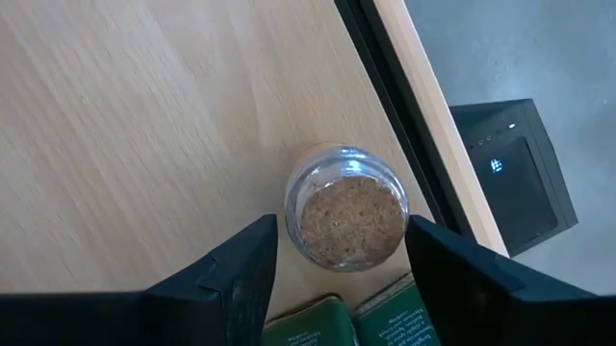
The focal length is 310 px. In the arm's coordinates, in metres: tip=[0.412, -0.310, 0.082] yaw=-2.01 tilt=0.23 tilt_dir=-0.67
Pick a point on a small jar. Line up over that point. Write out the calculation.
Small jar: pixel (345, 196)
Going straight down, the gripper lands at: (343, 227)
Error right in the image: about -0.003 m
Error up in the image: about 0.014 m
Image right, in the arm's axes = (cos(yaw), sin(yaw)) = (cos(-2.01), sin(-2.01)) = (-0.425, -0.905)
Image up, in the arm's axes = (-sin(yaw), cos(yaw)) = (0.905, -0.425)
Move = error right * image right + error up * image up = -0.003 * (-0.425, -0.905) + 0.014 * (0.905, -0.425) = (0.014, -0.003) m
Goal = tip + move = (0.412, -0.310) + (0.014, -0.003) = (0.426, -0.313) m
Length of the move = sqrt(0.014^2 + (-0.003)^2) = 0.014 m
Lined up before moving (within 0.02 m)? 0.014 < 0.02, so yes
